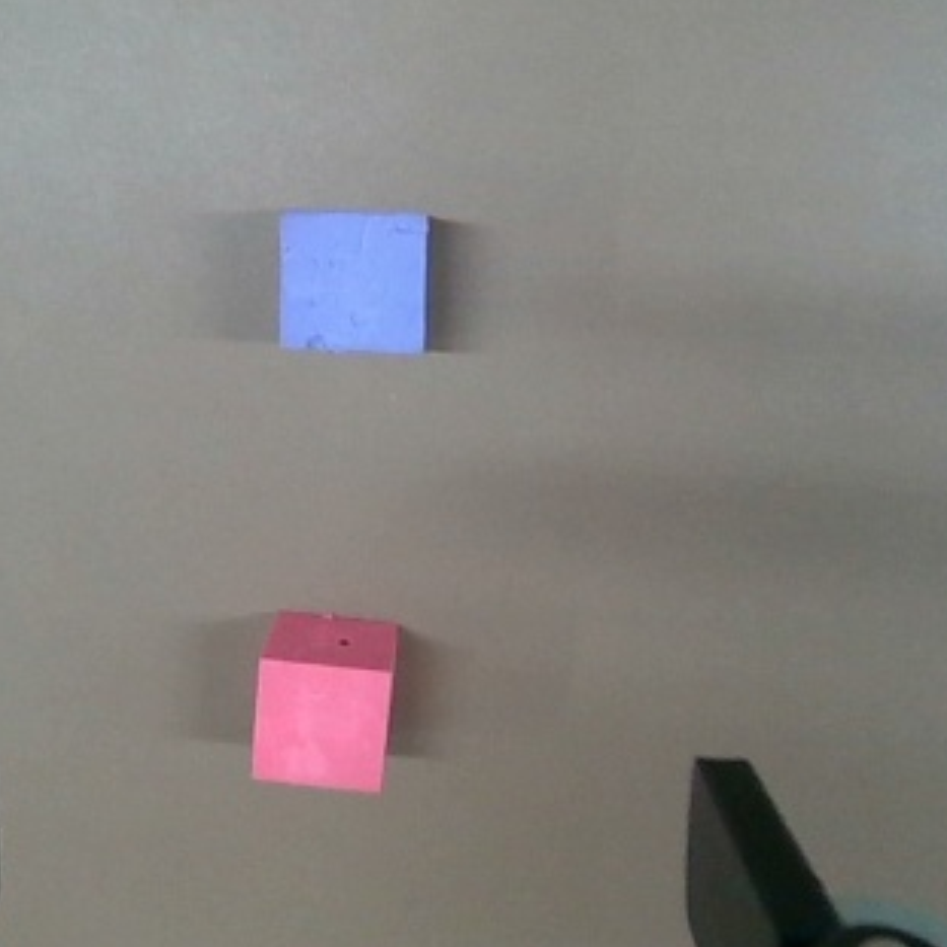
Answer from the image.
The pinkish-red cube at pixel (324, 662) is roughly 60 millimeters across.
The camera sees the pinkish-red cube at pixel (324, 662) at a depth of 531 millimeters.
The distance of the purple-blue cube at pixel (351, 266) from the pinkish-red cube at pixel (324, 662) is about 178 millimeters.
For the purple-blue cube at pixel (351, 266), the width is 62 millimeters.
